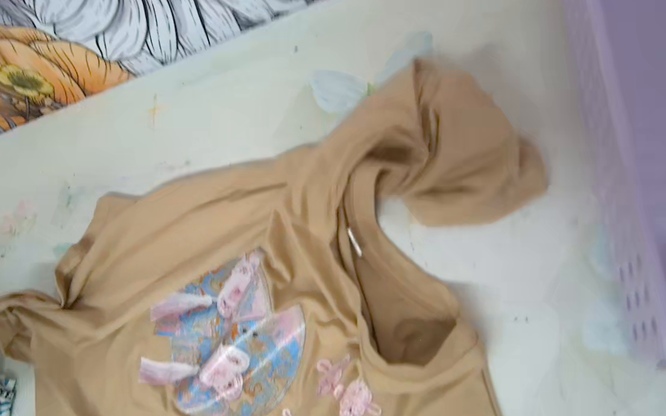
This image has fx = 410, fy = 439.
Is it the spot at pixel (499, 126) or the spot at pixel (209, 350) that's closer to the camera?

spot at pixel (499, 126)

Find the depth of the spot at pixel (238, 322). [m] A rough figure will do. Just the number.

0.33

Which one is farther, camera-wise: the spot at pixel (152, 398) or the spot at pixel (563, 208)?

spot at pixel (152, 398)

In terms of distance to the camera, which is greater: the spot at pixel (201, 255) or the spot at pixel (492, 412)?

spot at pixel (201, 255)

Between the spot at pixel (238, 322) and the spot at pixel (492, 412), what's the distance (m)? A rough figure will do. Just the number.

0.20

